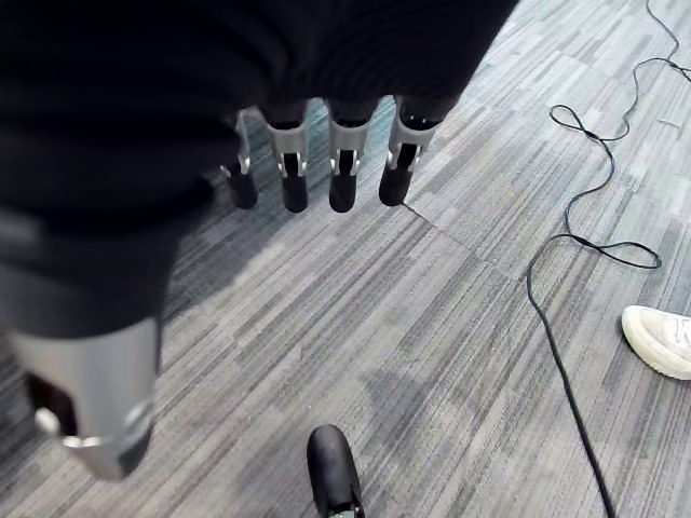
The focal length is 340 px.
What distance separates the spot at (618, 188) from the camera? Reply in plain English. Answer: It's 814 mm away.
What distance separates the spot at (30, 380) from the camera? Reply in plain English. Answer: It's 70 mm away.
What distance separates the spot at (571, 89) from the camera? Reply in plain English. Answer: It's 976 mm away.
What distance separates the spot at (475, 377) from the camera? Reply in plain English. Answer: It's 595 mm away.
